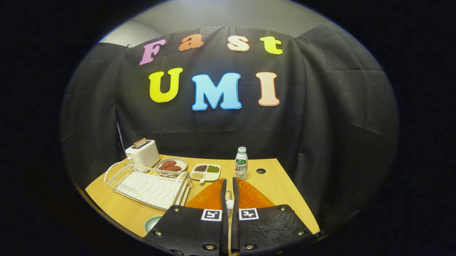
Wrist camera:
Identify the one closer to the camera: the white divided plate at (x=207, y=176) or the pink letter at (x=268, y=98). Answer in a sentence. When the white divided plate at (x=207, y=176) and the pink letter at (x=268, y=98) are compared by distance to the camera, the closer is the white divided plate.
